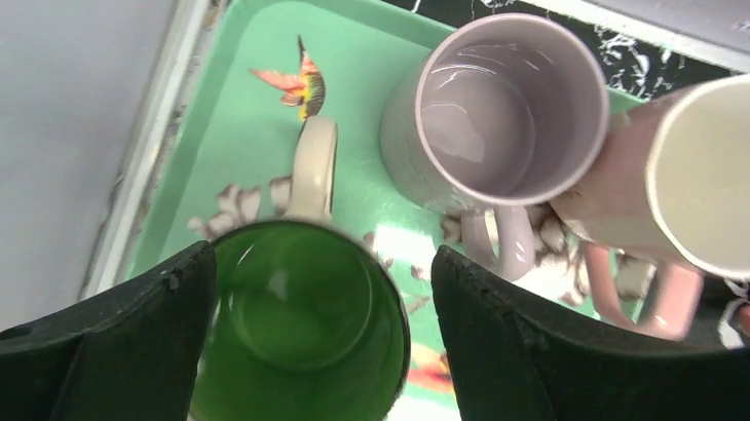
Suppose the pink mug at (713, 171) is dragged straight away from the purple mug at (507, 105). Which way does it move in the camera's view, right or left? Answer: right
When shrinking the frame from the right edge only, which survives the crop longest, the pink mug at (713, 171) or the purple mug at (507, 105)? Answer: the purple mug
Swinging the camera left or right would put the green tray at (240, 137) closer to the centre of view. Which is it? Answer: left
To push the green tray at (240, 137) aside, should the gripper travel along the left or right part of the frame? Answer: left
